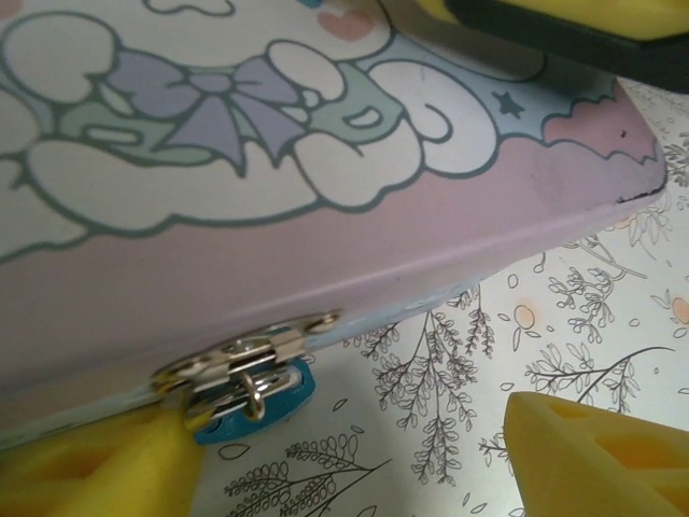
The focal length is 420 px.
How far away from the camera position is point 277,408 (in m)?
0.098

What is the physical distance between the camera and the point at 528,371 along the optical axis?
0.462 feet

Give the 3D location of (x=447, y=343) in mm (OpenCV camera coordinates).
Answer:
(32, 27, 134)

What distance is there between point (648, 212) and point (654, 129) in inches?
2.98

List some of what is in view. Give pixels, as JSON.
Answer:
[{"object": "pastel cartoon tin", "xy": [324, 215]}, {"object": "tiny teal padlock", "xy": [264, 404]}]

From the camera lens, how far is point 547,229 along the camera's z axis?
0.194 ft

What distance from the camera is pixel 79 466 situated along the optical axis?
0.238ft

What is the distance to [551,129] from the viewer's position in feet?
0.224

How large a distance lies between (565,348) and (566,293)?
0.023 meters

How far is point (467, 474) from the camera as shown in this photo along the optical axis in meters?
0.118

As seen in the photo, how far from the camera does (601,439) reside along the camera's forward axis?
0.070 m

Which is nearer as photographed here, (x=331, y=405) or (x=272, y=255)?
(x=272, y=255)

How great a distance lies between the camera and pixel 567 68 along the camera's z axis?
7.7 cm

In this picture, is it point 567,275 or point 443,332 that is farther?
point 567,275

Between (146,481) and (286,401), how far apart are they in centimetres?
3.6

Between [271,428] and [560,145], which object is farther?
[271,428]

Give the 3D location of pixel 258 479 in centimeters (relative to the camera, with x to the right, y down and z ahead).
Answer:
(-2.1, 5.2, 9.9)
